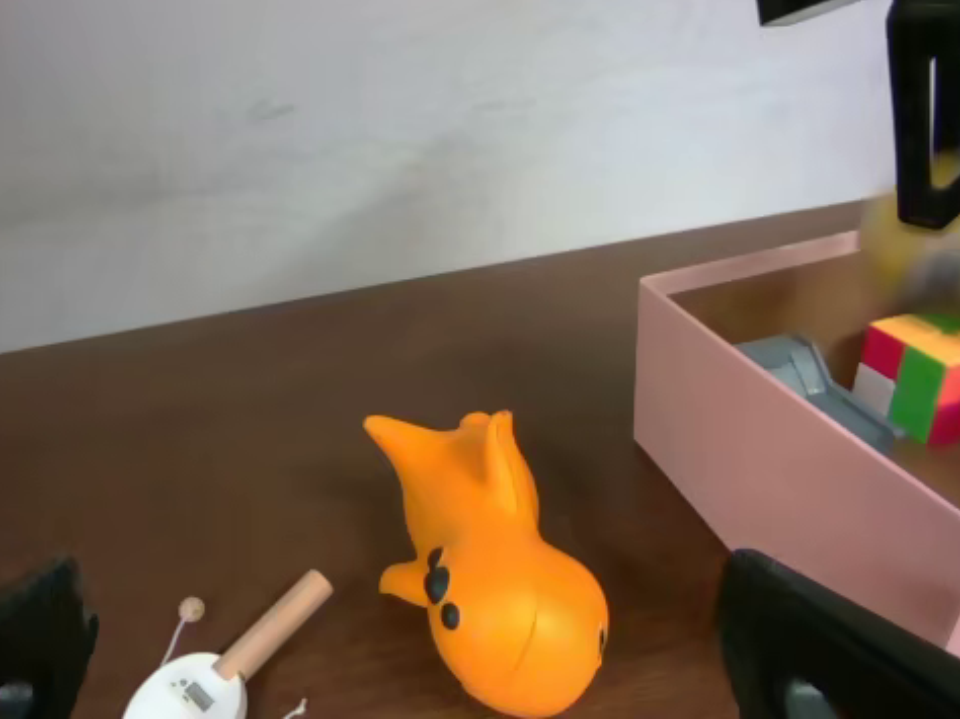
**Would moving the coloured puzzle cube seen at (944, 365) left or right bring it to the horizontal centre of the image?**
left

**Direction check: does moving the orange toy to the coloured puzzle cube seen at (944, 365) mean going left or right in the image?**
right

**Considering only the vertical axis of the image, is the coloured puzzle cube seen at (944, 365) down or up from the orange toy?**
up

